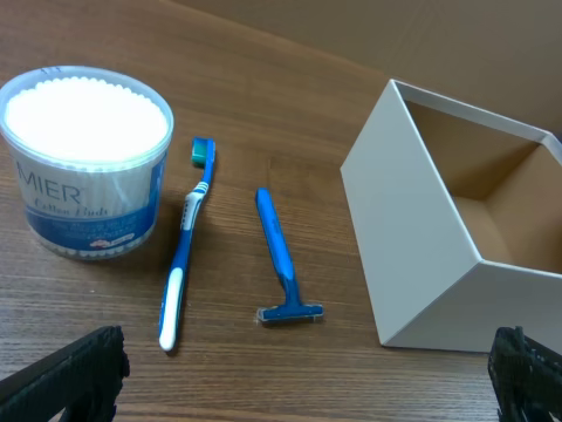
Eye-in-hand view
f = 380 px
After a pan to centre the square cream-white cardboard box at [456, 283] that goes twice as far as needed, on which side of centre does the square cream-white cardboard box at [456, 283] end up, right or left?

left

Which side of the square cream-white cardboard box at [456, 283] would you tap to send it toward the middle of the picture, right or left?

right

